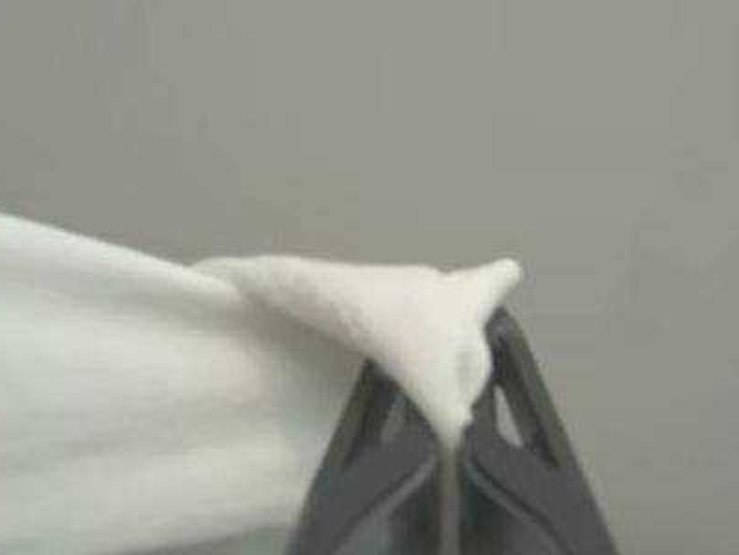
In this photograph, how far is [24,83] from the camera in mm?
567

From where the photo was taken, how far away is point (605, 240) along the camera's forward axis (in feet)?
1.807

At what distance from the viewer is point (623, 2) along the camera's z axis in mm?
486

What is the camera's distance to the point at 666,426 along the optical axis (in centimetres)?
60.5

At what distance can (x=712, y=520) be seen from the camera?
25.06 inches

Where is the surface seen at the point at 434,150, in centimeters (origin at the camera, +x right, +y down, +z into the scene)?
(4.0, -7.7, 54.2)

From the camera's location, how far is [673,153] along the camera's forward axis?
1.702ft

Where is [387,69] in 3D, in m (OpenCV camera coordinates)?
(0.011, -0.122, 0.524)

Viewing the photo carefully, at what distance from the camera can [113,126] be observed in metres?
0.570

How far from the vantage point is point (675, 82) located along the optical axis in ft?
1.640

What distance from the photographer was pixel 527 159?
0.535 m
